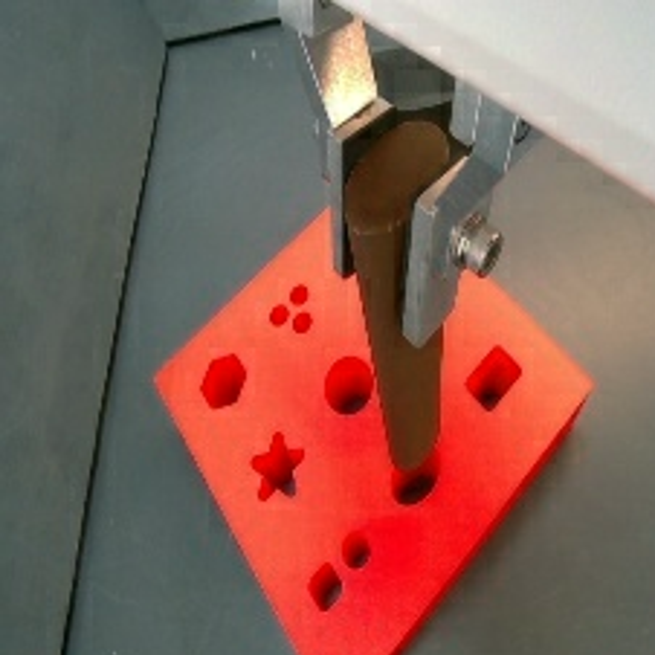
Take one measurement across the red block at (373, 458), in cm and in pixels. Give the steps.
Real span ≈ 23.0 cm
Edges: (224, 309), (470, 555)
Apparent span = sqrt((470 - 224)^2 + (555 - 309)^2) = 348 px
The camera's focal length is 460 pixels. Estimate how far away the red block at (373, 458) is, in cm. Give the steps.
Depth = focal length * real span / apparent span = 460 * 23.0 / 348 = 30.4 cm
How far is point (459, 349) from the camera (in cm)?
32.4
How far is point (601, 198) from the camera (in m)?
0.416
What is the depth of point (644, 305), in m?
0.372
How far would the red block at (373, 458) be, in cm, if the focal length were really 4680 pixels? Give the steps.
Depth = focal length * real span / apparent span = 4680 * 23.0 / 348 = 309.3 cm
